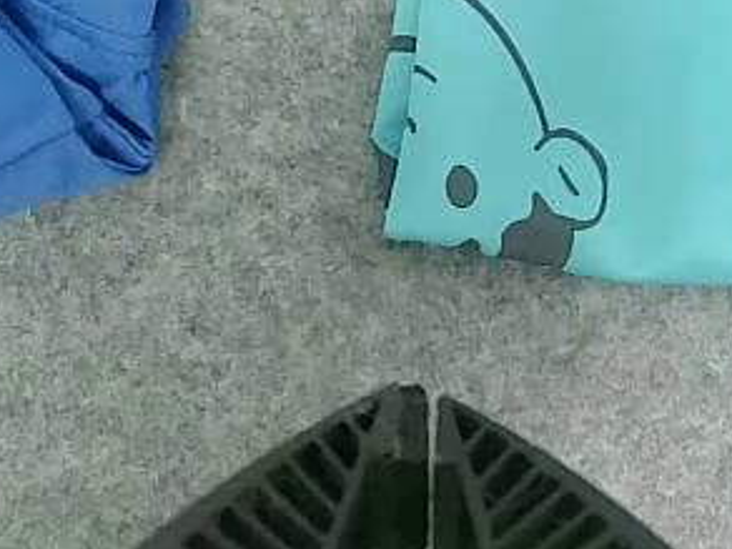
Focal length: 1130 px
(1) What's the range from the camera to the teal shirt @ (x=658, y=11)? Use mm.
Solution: 314mm.
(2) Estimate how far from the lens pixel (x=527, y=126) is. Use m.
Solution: 0.303m.
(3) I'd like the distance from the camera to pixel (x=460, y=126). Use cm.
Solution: 29.6cm.
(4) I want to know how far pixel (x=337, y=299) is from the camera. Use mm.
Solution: 309mm.
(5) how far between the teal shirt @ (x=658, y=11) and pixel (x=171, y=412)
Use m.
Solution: 0.173m.
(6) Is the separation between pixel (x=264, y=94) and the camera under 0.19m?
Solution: Nope.
